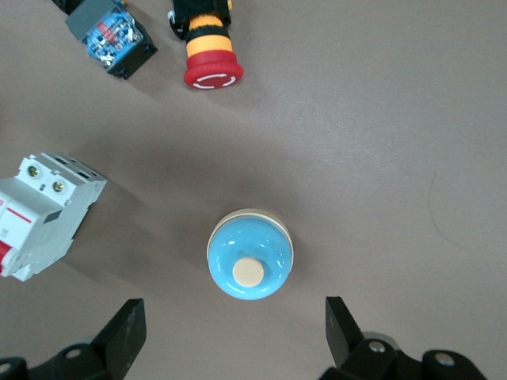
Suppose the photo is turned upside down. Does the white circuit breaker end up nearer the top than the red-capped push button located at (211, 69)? yes
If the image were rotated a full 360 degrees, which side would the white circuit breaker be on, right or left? left
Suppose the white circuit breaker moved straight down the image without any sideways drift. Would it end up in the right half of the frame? no
